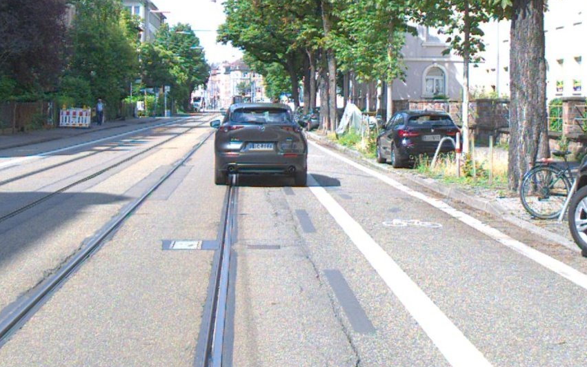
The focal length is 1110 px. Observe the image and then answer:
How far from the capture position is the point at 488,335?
301 inches

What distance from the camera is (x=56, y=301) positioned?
8492 mm

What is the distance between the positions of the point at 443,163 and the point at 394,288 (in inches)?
623

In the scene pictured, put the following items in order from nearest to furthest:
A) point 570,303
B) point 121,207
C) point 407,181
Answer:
point 570,303 → point 121,207 → point 407,181

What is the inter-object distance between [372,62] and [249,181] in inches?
821

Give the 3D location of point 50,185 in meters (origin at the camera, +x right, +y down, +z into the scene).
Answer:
(-4.50, 0.04, 20.47)

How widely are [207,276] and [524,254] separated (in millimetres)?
3767

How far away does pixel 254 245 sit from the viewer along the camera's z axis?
40.0ft

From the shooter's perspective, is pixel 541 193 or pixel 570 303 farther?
pixel 541 193

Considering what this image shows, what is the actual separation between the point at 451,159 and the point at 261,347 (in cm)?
1743

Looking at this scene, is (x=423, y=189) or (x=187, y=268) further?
(x=423, y=189)

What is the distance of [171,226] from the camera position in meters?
13.9

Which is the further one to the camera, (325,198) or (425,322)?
(325,198)

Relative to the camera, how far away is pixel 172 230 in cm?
1351

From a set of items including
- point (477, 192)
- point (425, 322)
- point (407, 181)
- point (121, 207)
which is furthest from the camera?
point (407, 181)

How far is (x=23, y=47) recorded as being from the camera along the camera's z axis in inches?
2005

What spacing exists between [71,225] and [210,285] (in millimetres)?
4841

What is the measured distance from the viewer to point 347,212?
51.8 feet

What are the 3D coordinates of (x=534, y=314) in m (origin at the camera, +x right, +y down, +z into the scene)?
(1.79, 0.93, 8.41)

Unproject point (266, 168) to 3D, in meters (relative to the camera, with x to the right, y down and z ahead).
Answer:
(-0.49, -0.26, 20.55)

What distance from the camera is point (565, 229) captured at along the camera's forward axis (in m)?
13.9

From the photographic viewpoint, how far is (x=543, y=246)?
12.5 meters

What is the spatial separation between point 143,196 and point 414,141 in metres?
11.0
